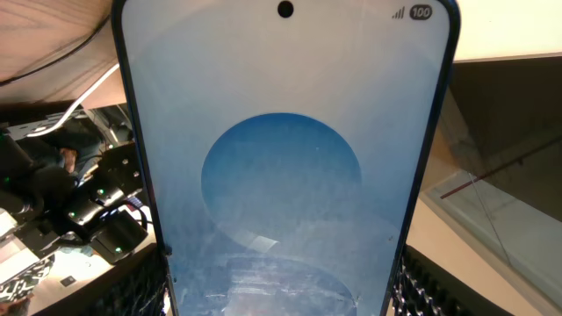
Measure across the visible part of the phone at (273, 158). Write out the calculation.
Actual span ≈ 7.7 cm
Edge pixels: (140, 158), (426, 158)
Span in the image = 426 - 140 = 286 px
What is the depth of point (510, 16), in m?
0.435
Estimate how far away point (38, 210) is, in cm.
40.0
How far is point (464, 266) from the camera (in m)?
1.586
